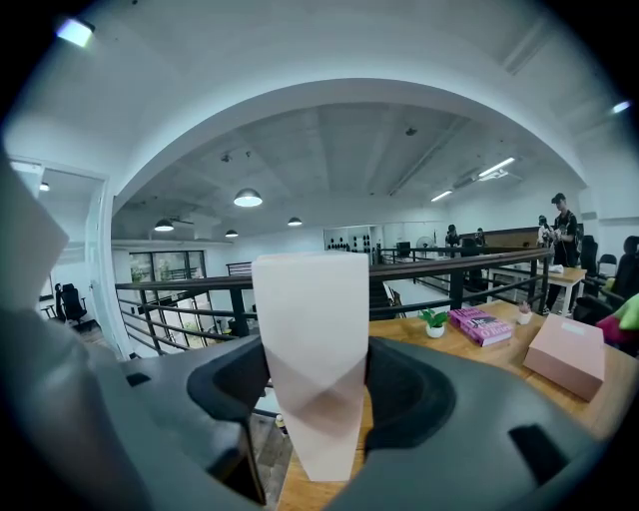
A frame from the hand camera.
- Range to the surface at (291,185)?
- Around 465 cm.
- Range to the surface at (388,288)?
- Around 520 cm.
- Range to the surface at (275,176)?
- Around 394 cm.
- Range to the surface at (231,209)?
- Around 539 cm.
- Range to the surface at (243,142)?
- Around 237 cm.
- Range to the surface at (340,138)?
- Around 274 cm.
